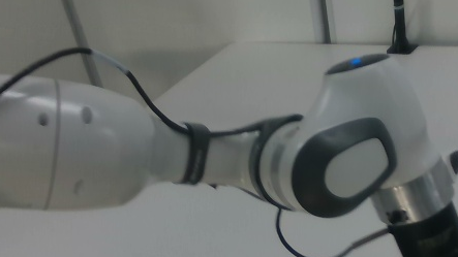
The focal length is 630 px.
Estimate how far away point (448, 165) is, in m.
0.680
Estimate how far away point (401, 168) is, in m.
0.635
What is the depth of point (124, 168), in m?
0.500
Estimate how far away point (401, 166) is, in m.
0.634
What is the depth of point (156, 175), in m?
0.606
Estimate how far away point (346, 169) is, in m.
0.586
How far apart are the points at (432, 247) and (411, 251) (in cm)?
2.4
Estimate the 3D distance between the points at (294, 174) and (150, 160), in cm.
13.5
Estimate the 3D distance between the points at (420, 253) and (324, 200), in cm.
15.6
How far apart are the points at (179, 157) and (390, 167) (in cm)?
21.0
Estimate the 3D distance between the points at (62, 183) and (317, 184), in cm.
22.7
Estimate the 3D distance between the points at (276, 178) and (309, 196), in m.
0.044
